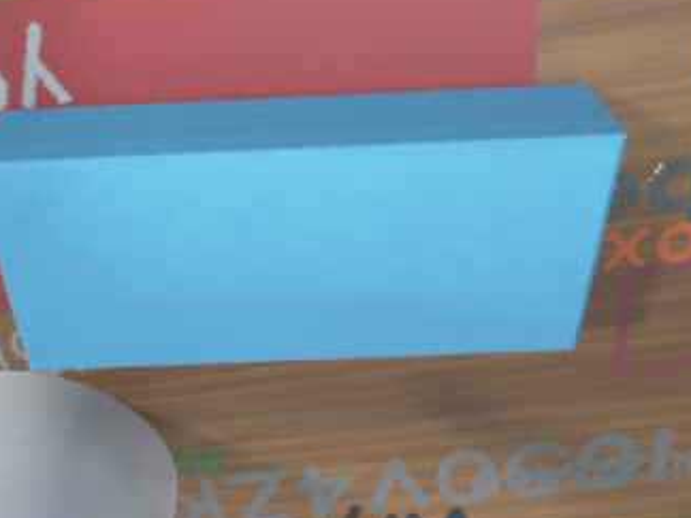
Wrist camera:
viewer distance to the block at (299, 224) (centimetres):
14.8
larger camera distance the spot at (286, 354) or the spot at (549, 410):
spot at (549, 410)
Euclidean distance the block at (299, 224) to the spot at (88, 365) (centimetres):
5.6
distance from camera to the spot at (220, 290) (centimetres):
15.5
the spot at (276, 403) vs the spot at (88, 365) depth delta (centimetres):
4.6
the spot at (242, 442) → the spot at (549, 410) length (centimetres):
8.3
